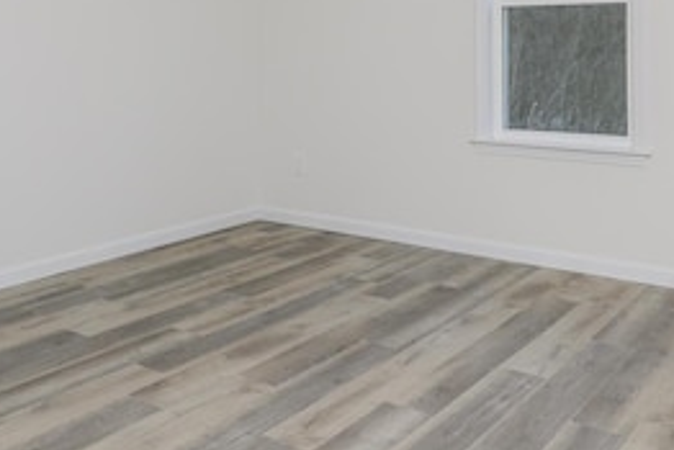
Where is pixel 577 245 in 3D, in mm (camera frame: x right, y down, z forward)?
(1237, 100, 4171)

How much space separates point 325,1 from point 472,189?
149cm

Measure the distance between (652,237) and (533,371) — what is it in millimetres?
1304

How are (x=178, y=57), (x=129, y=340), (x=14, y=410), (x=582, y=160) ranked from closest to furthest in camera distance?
1. (x=14, y=410)
2. (x=129, y=340)
3. (x=582, y=160)
4. (x=178, y=57)

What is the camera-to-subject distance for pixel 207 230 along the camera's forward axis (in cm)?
521

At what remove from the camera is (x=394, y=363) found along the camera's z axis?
10.2ft

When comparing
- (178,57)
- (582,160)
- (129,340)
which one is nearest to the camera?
(129,340)

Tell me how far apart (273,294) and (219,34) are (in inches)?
75.2

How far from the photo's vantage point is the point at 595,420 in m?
2.62

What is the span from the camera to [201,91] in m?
5.04

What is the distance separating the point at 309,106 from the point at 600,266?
2.07 m

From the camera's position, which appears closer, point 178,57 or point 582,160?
point 582,160

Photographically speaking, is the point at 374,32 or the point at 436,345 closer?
the point at 436,345

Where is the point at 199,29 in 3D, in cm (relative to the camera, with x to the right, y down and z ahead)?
(-82, -119, 496)

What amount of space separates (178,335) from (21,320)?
29.6 inches

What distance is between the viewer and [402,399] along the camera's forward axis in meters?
2.82

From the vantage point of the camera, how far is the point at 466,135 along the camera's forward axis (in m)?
4.49

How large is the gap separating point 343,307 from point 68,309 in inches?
48.3

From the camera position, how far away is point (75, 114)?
440 cm

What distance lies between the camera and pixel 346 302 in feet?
12.6

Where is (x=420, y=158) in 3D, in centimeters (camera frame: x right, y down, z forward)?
(49, -39, 471)

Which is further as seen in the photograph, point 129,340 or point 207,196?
point 207,196

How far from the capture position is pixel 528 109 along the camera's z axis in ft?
14.3
